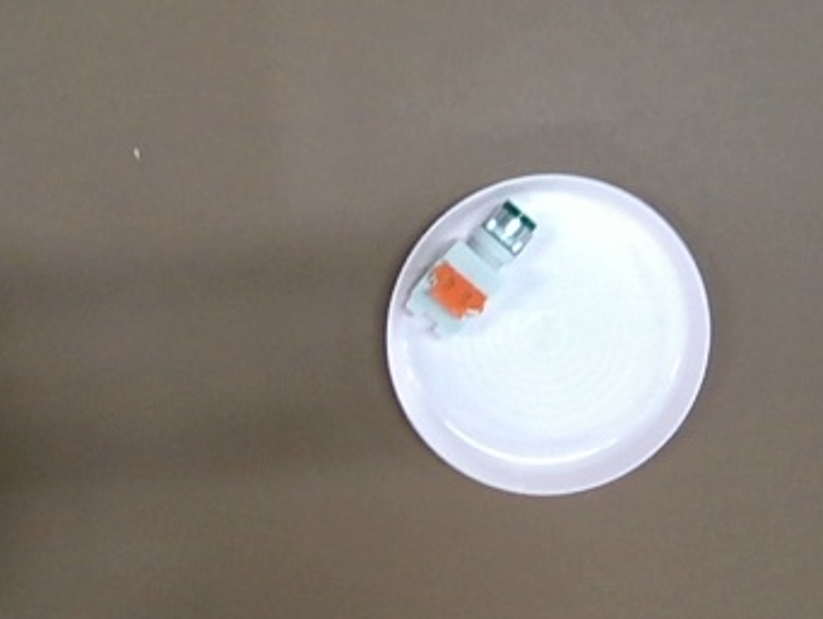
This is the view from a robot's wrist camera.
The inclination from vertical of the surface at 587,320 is 89 deg.
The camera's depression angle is 83 deg.
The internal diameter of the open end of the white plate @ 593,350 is 17.6 centimeters.
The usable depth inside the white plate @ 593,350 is 1.6 centimeters.
